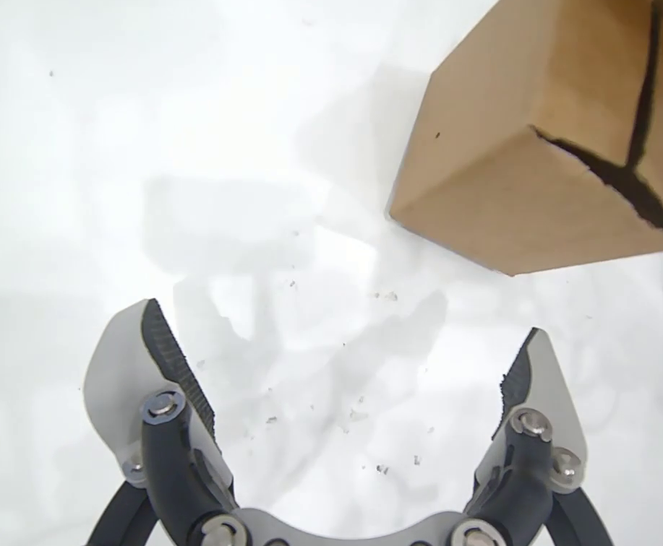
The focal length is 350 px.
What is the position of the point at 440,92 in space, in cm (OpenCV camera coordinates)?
(4.8, -8.0, 15.9)

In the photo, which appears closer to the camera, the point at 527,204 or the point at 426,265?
the point at 527,204

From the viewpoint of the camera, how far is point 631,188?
98mm

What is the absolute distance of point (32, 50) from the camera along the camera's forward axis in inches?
5.37

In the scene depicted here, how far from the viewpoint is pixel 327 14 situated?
16.9 cm

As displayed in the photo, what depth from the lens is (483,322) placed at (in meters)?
0.187

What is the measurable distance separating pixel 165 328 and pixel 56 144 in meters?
0.097

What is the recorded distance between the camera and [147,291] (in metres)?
0.143

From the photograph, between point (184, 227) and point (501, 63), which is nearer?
point (501, 63)

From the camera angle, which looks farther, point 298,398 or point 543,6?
point 298,398

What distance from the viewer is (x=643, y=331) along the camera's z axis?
0.225m

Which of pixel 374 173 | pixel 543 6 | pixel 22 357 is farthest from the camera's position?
pixel 374 173

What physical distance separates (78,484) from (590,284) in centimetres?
29.3

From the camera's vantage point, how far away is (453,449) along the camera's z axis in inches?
7.09

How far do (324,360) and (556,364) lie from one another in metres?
0.099

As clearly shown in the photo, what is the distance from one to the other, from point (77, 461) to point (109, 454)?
0.013 meters

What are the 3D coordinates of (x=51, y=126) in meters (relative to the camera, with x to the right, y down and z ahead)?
(-0.107, -0.056, 0.137)

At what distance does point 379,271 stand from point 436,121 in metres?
0.070

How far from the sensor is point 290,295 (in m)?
0.159

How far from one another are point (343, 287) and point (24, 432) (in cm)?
14.5

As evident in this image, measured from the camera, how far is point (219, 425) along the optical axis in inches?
5.84

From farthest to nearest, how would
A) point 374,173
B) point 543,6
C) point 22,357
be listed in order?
point 374,173
point 22,357
point 543,6

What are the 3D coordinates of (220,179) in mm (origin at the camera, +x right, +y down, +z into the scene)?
(-47, -39, 153)
